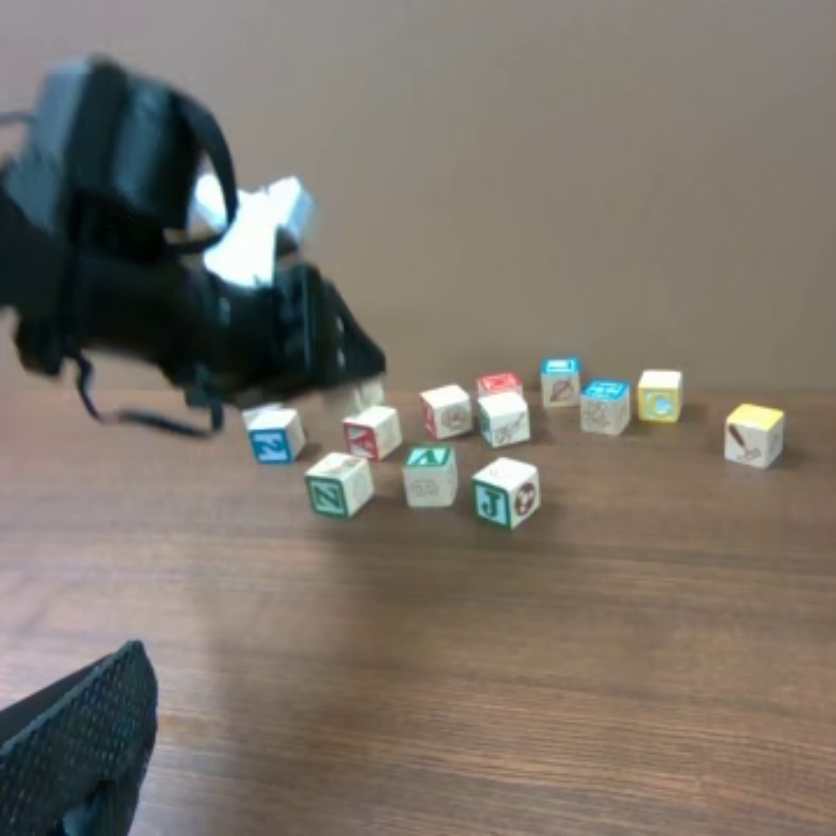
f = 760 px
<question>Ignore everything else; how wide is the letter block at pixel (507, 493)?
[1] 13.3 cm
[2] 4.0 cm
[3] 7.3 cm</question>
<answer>[2] 4.0 cm</answer>
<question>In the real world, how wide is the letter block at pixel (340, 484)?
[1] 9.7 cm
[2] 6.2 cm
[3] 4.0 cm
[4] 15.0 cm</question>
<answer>[3] 4.0 cm</answer>
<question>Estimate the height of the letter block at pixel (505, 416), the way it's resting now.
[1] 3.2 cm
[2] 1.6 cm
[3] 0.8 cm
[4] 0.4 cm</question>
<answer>[1] 3.2 cm</answer>
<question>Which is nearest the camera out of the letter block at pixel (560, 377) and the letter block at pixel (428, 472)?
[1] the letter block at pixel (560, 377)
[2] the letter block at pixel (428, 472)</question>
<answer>[2] the letter block at pixel (428, 472)</answer>
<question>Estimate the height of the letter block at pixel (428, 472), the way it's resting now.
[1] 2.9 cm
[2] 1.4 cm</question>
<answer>[1] 2.9 cm</answer>
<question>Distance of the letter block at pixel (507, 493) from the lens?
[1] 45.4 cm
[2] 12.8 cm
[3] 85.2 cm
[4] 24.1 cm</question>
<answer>[1] 45.4 cm</answer>
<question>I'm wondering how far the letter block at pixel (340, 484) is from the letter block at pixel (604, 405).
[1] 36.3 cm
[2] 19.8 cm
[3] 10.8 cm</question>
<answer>[2] 19.8 cm</answer>
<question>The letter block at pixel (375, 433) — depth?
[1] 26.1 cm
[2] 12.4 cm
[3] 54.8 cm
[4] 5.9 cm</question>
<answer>[3] 54.8 cm</answer>
